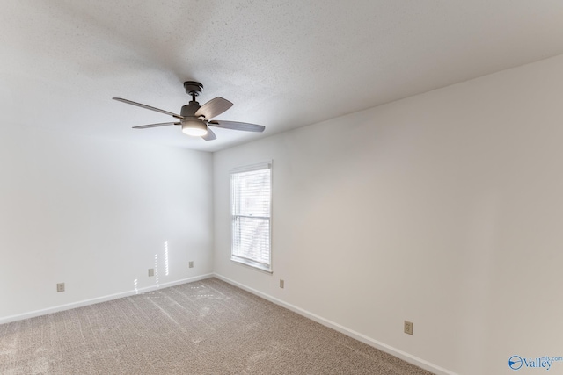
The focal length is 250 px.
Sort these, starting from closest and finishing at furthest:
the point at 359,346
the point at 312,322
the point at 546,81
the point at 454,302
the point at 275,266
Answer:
the point at 546,81, the point at 454,302, the point at 359,346, the point at 312,322, the point at 275,266

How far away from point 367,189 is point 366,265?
31.3 inches

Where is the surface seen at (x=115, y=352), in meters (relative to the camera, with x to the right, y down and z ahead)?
(-1.62, 1.62, 2.45)

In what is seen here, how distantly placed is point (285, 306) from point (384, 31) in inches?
129

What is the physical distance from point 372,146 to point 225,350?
253cm

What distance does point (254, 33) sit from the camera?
56.0 inches

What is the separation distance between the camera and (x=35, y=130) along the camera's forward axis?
3242 millimetres

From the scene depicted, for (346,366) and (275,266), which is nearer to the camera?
(346,366)

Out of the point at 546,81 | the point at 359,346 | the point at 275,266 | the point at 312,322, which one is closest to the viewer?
the point at 546,81

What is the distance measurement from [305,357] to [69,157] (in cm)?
392

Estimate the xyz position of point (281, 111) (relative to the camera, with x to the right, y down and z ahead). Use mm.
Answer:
(5, -818, 2680)

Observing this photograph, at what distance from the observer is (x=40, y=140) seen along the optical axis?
327cm

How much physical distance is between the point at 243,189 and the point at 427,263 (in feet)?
9.54

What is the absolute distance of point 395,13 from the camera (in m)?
1.28

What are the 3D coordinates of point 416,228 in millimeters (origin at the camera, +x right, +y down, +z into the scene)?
(1223, 374, 2271)

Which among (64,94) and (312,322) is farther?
(312,322)

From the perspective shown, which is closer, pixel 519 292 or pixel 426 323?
pixel 519 292

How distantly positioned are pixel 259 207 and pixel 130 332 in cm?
220

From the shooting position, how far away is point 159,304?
3.57 meters

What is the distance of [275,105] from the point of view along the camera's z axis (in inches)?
99.6

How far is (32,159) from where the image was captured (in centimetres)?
323

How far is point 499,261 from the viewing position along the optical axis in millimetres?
1853

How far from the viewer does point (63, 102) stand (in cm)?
238
